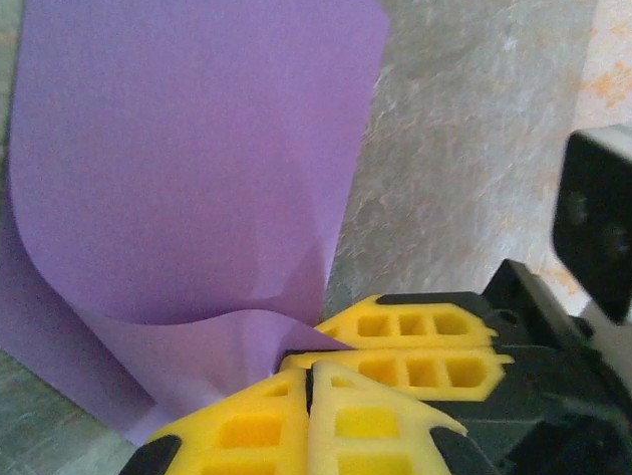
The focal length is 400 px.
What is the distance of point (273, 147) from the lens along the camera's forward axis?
0.358 feet

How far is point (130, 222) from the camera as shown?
0.268 ft

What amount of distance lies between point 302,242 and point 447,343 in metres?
0.054

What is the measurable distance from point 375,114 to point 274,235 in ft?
0.212

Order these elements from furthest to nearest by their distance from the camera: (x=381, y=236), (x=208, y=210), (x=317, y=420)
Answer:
(x=381, y=236)
(x=208, y=210)
(x=317, y=420)

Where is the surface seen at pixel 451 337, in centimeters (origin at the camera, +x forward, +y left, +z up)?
(12.0, -4.1, -3.1)

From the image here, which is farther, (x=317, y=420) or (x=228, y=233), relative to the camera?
(x=228, y=233)

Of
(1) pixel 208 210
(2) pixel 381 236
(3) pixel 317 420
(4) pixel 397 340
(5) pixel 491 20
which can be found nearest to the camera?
(3) pixel 317 420

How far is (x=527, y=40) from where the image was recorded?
0.934 ft

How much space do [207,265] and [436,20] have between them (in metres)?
0.148

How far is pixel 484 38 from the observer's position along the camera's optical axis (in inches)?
8.57

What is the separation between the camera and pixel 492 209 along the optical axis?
294mm

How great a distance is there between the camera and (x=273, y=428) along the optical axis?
71 mm

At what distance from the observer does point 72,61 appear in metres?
0.068

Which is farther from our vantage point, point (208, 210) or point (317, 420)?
point (208, 210)

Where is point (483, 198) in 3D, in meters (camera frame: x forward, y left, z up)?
(0.273, -0.115, 0.027)

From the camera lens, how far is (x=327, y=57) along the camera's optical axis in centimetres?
12.0

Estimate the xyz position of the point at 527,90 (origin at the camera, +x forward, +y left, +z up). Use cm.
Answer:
(31.1, -16.7, 11.6)

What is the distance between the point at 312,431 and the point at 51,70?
0.074 m

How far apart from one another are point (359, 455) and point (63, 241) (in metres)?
0.064

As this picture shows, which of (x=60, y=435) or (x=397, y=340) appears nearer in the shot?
(x=60, y=435)

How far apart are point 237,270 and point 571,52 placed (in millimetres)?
483

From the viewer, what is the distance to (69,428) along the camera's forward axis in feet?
0.260
